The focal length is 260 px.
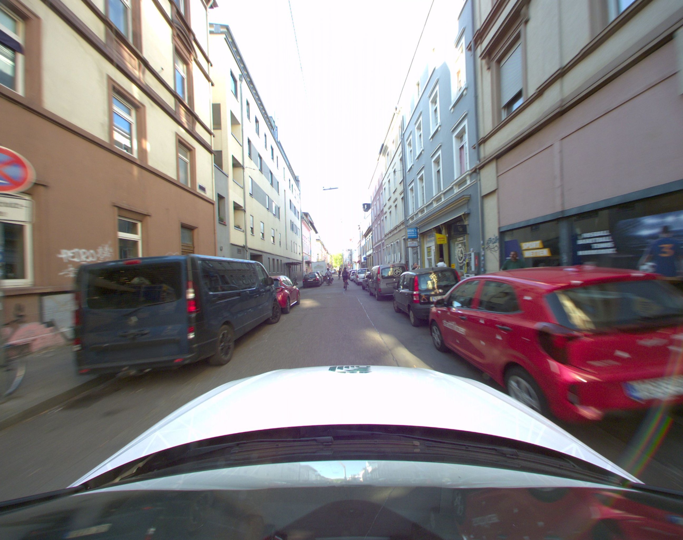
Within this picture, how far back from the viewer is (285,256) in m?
30.1

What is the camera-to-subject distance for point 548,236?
7.42 metres

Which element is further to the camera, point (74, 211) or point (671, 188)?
point (74, 211)

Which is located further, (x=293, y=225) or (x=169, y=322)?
(x=293, y=225)

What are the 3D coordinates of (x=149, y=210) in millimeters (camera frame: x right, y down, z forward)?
(-6570, -1925, 8521)

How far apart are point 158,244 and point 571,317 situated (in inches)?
430

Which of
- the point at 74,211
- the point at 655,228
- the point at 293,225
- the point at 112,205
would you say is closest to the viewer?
the point at 655,228

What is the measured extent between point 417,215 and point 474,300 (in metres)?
14.9

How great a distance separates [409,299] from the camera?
6.90 m

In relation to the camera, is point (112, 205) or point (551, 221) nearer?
point (551, 221)

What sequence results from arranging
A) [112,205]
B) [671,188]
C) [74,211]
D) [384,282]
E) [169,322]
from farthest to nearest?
[384,282], [112,205], [74,211], [671,188], [169,322]

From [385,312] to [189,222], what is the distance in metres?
8.95

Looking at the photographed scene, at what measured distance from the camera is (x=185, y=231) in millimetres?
10985

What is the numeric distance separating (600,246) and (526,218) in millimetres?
2181

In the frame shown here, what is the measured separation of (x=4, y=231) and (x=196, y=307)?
515 cm

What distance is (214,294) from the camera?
4.30 m

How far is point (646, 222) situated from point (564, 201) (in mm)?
1688

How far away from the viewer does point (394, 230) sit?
81.1 ft

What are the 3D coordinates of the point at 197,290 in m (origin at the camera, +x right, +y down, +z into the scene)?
(-2.24, 0.33, 3.86)

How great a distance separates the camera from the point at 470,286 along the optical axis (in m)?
3.82

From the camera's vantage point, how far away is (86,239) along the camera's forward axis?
6.38 meters

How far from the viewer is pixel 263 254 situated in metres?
21.4

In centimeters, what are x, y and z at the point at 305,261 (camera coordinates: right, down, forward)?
(-765, -125, 4780)
